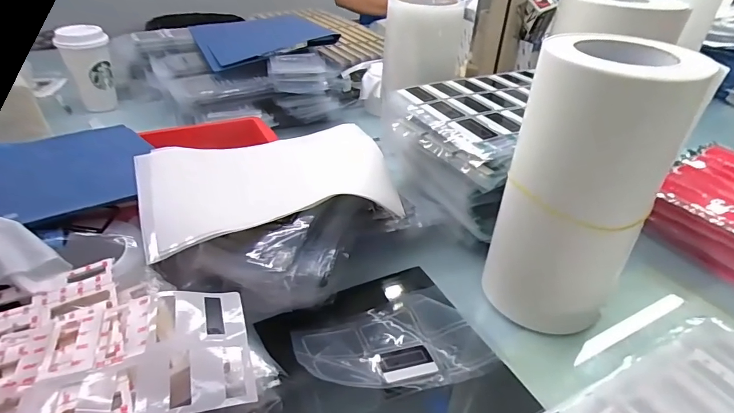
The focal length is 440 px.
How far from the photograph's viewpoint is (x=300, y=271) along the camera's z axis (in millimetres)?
417

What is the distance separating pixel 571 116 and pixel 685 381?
0.243 meters

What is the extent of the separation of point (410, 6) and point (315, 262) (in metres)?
0.458

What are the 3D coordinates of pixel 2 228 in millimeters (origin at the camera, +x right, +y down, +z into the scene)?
(-355, 21, 424)

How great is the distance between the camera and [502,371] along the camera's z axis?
0.430m

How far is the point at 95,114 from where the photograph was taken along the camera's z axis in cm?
97.0

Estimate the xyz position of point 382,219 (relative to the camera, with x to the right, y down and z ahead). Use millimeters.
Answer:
(19, 17, 562)

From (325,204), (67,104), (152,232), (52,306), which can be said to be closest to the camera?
(52,306)

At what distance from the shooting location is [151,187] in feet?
1.572

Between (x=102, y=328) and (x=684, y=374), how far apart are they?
484mm

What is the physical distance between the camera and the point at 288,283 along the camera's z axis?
1.348 ft

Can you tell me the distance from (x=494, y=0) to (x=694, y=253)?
1.812 ft

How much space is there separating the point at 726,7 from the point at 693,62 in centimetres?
130.1

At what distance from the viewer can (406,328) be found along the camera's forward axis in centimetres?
46.2

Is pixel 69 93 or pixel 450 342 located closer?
pixel 450 342

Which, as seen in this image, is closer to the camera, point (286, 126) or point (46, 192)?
point (46, 192)

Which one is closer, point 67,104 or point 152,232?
point 152,232

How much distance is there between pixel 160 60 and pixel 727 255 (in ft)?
3.424

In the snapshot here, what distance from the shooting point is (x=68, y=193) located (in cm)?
53.7

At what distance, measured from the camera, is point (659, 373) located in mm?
375

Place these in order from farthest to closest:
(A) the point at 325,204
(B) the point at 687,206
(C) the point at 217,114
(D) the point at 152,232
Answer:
(C) the point at 217,114 → (B) the point at 687,206 → (A) the point at 325,204 → (D) the point at 152,232

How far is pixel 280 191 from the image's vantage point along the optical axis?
1.752 ft

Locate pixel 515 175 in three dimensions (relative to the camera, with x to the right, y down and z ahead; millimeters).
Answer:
(147, -30, 431)
